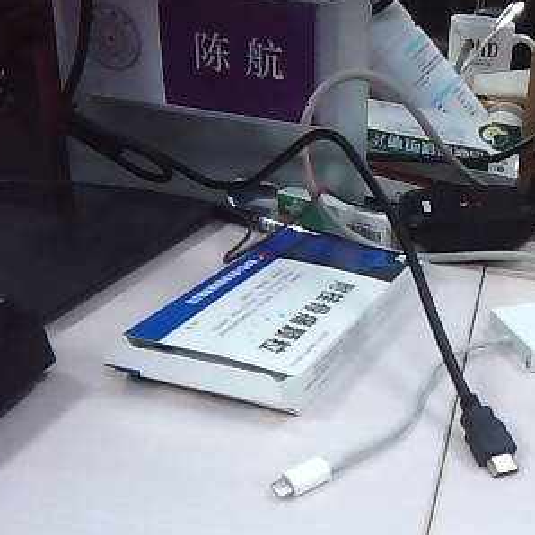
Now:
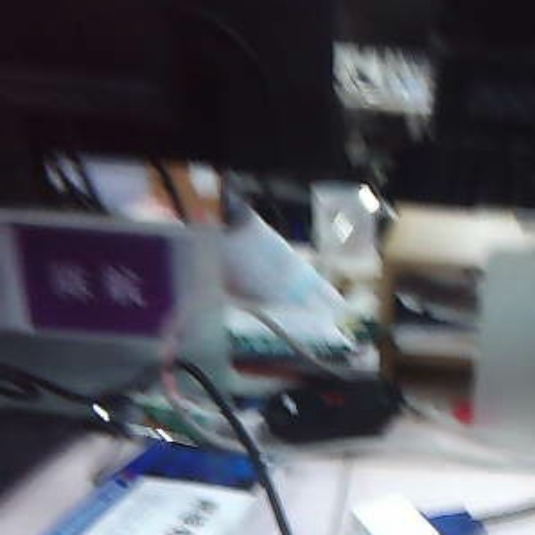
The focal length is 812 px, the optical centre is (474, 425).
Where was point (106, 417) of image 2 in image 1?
[237, 205]
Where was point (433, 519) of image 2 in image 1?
out of view
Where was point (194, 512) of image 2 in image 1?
[330, 290]
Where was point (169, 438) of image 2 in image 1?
[301, 230]
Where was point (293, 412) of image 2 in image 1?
[429, 213]
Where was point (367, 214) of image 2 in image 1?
[503, 39]
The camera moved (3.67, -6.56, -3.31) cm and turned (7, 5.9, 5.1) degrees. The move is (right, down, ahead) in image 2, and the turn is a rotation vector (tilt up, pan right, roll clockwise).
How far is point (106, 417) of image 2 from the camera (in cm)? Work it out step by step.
In image 1: (237, 205)
Lens distortion: small
Corrected for the turn = (237, 205) rotated by (-7, -5.9, -5.1) degrees = (135, 328)
Parallax in y = 328 - 417 = -89 px
Pixels from centre = 328 - 425 = -97 px
Depth = (focal length * move down - pixels from centre * move ahead) / parallax = (812 * (-6.56) - (-97) * (-3.31)) / (-89) = (-5326.72 - 321.07) / (-89) = -5647.79 / (-89) = 63.5 cm
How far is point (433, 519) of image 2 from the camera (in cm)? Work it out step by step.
In image 1: out of view, so can't triangulate
Estimated depth: about 54.3 cm
